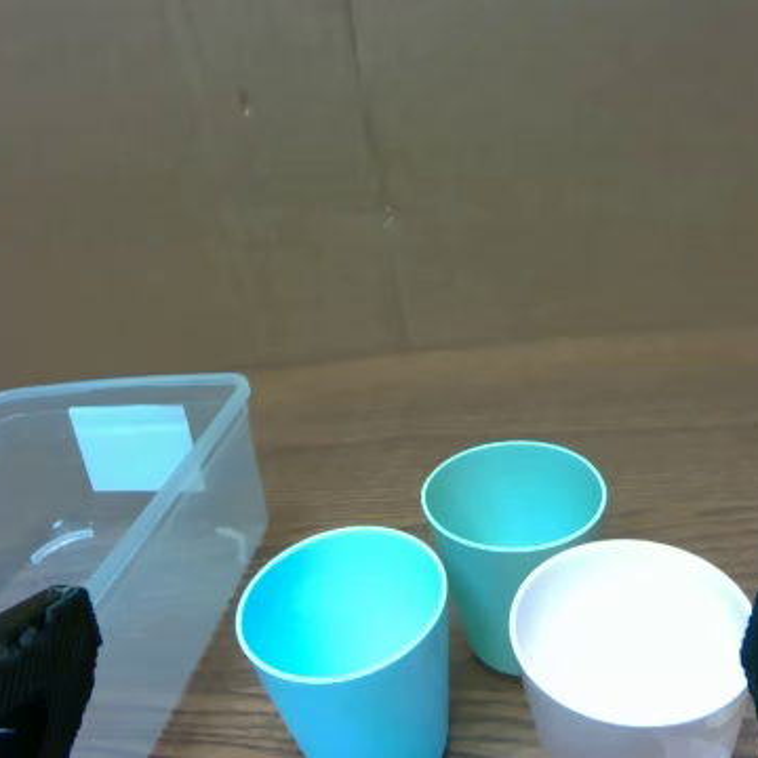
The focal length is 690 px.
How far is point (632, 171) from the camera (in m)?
0.542
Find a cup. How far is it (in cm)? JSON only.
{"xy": [516, 493], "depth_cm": 32.9}
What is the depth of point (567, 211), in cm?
56.1
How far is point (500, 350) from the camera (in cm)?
61.6
